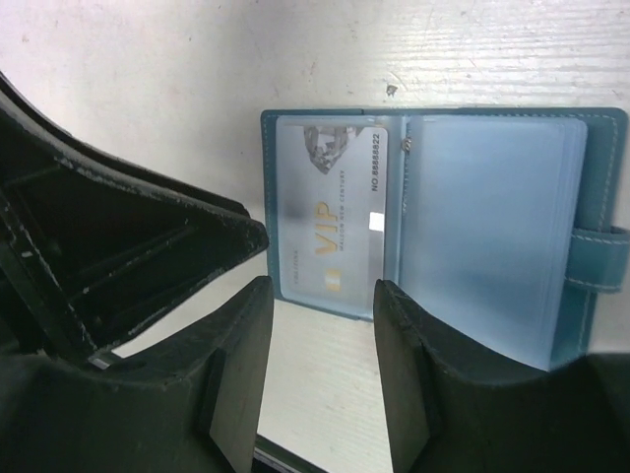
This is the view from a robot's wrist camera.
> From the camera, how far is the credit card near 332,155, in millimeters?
Maybe 201 mm.
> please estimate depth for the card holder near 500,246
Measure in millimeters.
Approximately 158 mm.
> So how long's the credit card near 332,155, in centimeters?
close to 9.6 cm
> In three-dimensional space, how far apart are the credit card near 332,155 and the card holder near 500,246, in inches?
Approximately 3.4 in.
